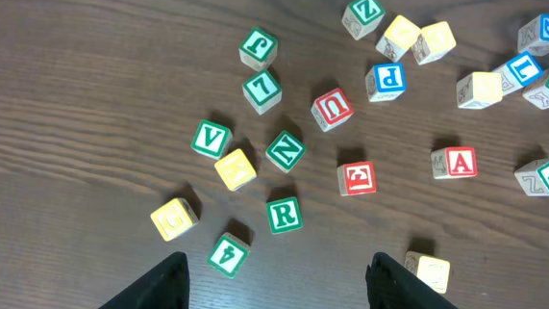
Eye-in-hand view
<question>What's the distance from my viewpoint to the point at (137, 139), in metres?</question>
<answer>0.334 metres.</answer>
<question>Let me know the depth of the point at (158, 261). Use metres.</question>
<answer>0.315 metres.</answer>
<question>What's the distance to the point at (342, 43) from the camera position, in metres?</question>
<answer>0.355 metres.</answer>
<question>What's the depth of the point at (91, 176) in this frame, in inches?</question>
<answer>12.9 inches.</answer>
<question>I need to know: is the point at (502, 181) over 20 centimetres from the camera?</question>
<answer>Yes.</answer>
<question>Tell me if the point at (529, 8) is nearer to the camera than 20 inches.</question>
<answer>Yes.</answer>
